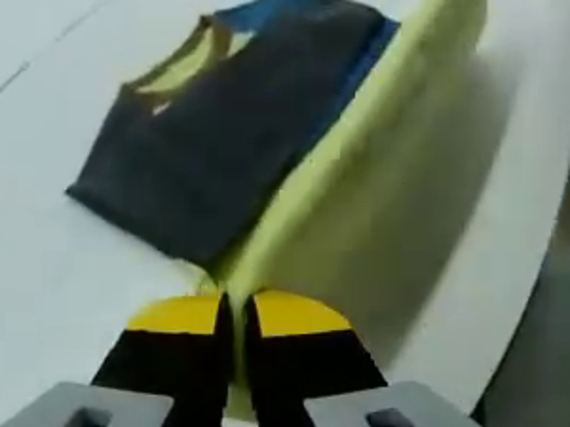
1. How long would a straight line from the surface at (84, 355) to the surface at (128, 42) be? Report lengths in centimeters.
33.1 centimeters
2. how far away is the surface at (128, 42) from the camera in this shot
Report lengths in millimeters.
396 millimeters
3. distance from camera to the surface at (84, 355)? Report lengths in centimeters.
26.1 centimeters
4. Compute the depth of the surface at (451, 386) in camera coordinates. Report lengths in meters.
0.239 meters
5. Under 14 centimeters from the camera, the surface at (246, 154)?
no
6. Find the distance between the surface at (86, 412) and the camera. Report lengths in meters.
0.061 meters
